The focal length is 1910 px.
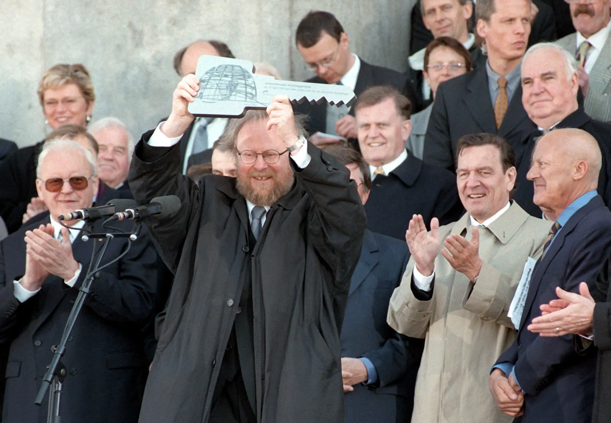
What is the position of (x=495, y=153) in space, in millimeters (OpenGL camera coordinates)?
(1052, 323, -10555)

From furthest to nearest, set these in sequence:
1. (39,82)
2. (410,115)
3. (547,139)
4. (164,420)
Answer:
1. (39,82)
2. (410,115)
3. (547,139)
4. (164,420)

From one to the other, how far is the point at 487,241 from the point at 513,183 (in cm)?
51

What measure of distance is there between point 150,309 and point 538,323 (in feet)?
9.95

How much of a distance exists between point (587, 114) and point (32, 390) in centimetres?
389

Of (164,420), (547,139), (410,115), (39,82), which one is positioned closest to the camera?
(164,420)

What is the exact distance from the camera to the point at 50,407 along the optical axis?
761 cm

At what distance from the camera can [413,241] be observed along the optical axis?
9492mm

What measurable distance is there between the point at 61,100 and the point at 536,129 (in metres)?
3.94

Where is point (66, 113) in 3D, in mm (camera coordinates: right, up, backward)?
(-1745, 717, -13945)

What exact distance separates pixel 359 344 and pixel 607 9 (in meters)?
4.88

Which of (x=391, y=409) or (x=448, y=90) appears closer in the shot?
(x=391, y=409)

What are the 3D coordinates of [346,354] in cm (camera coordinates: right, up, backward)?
(22, -76, -1012)

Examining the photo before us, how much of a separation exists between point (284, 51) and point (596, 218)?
7620mm

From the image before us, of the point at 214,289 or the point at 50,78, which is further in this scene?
the point at 50,78

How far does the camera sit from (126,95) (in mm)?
16141

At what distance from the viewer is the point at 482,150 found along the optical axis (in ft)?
34.7

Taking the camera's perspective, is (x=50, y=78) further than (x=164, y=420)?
Yes

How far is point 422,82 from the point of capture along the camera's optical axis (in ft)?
52.1

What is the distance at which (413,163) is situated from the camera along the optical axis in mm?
12000

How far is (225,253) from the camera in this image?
7.79 metres

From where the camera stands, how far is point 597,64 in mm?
13680

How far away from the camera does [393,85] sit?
14531 millimetres
